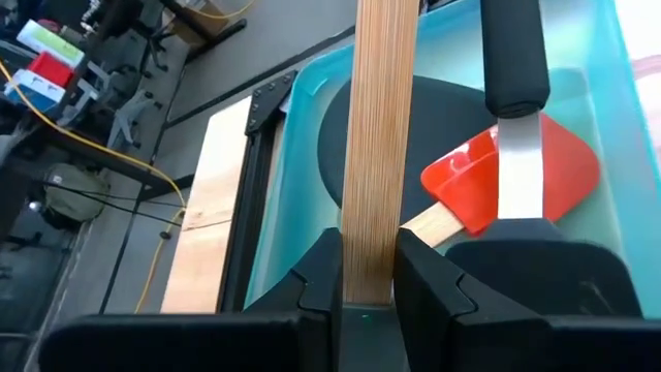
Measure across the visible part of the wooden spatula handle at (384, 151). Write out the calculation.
Physical size ~ 1.6 cm
Edge pixels: (347, 148), (405, 153)
Apparent size = sqrt((405 - 347)**2 + (153 - 148)**2) = 58 px
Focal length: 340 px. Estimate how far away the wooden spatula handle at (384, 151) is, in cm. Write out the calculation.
Distance = focal length * physical size / apparent size = 340 * 1.6 / 58 = 9.4 cm
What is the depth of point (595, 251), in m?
0.11
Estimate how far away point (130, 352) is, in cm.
3.6
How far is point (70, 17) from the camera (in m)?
1.83
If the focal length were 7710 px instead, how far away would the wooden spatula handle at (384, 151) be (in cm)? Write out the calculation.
Distance = focal length * physical size / apparent size = 7710 * 1.6 / 58 = 212.7 cm
